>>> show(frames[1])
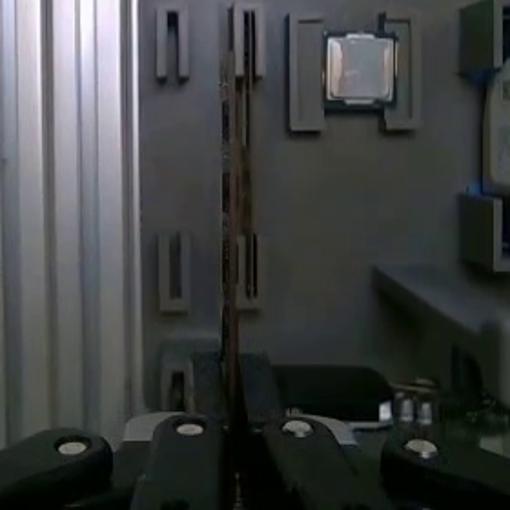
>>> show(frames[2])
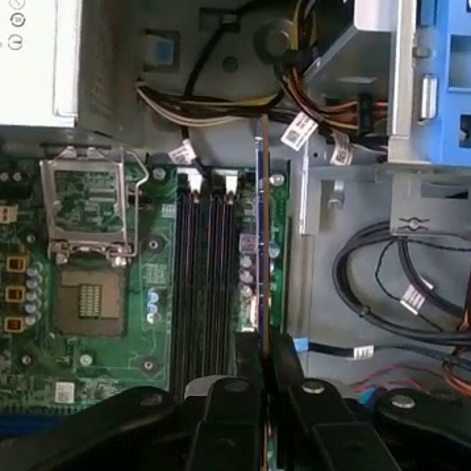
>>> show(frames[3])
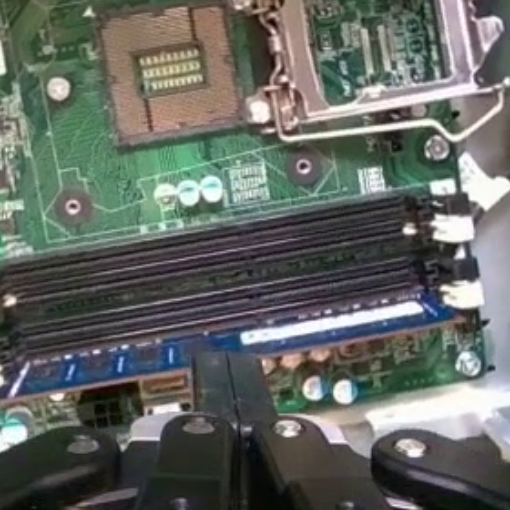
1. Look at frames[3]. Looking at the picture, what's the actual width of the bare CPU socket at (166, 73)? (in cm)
approx. 4.0 cm
